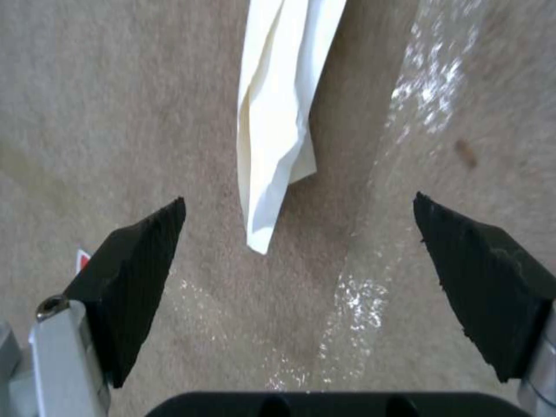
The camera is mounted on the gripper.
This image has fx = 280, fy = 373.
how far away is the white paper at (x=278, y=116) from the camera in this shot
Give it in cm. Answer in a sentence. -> Relative to the camera, the white paper at (x=278, y=116) sits at a depth of 19.2cm.
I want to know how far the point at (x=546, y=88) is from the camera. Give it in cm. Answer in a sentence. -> Relative to the camera, the point at (x=546, y=88) sits at a depth of 18.0cm.
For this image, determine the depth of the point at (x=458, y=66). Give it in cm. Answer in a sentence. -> The camera is separated from the point at (x=458, y=66) by 19.8cm.
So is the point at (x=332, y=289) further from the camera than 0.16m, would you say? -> Yes
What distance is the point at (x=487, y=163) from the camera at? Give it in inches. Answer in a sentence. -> The estimated depth of the point at (x=487, y=163) from the camera is 7.8in.
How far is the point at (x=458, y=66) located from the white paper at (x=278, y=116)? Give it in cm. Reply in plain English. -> Straight-line distance, the point at (x=458, y=66) to the white paper at (x=278, y=116): 13.2cm.
